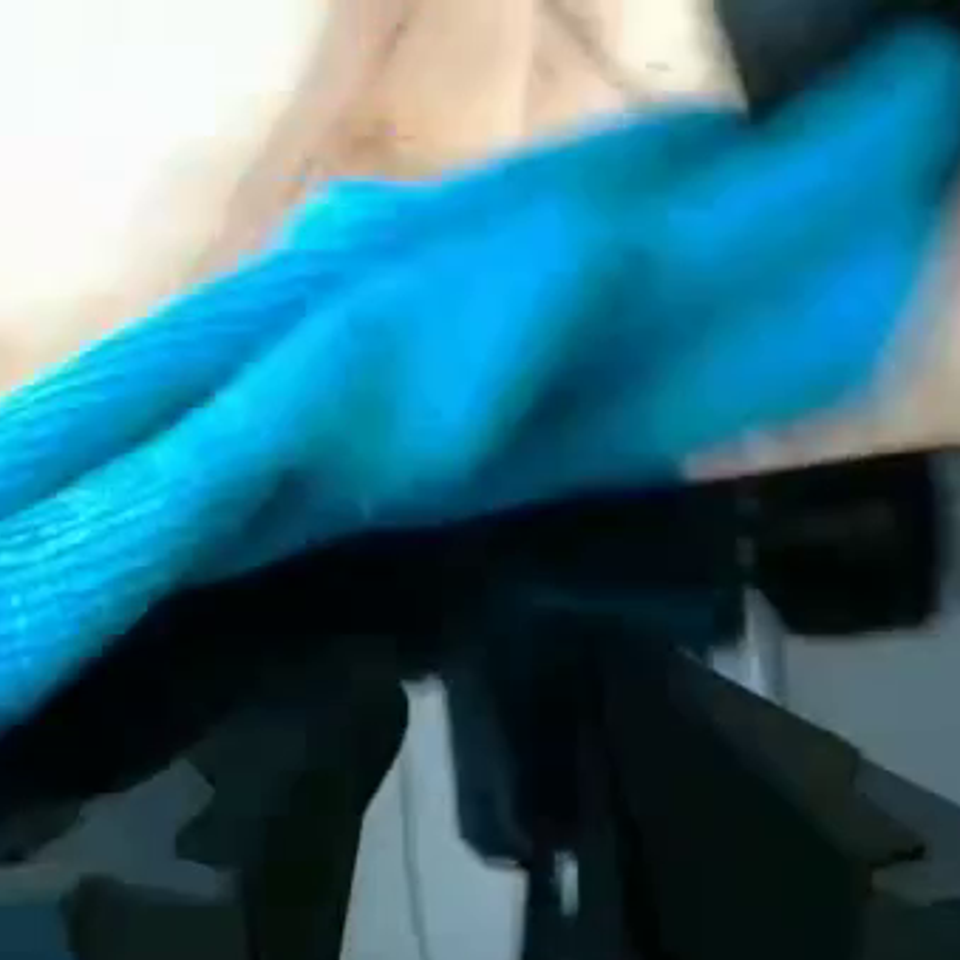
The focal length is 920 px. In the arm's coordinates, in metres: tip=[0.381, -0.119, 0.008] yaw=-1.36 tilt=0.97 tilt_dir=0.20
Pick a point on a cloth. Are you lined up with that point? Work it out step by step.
Cloth: at (505, 329)
Going straight down, the gripper lands at: (486, 694)
Offset right in the image: about 0.000 m
Offset up in the image: about 0.019 m
Image right, in the arm's axes = (cos(yaw), sin(yaw)) = (cos(-1.36), sin(-1.36)) = (0.209, -0.978)
Image up, in the arm's axes = (-sin(yaw), cos(yaw)) = (0.978, 0.209)
Move = offset right * image right + offset up * image up = 0.000 * (0.209, -0.978) + 0.019 * (0.978, 0.209) = (0.019, 0.004) m
Target = tip + move = (0.381, -0.119) + (0.019, 0.004) = (0.400, -0.115) m
Length of the move = sqrt(0.019^2 + 0.004^2) = 0.019 m
Lined up (within 0.02 m)? 0.019 < 0.02, so yes
